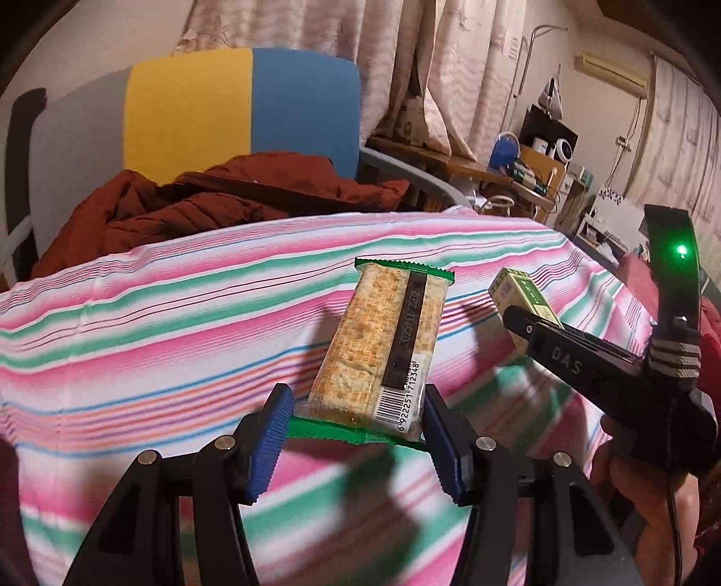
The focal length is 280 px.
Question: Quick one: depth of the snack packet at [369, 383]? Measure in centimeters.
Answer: roughly 10.7 cm

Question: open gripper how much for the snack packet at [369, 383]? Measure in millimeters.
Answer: roughly 44 mm

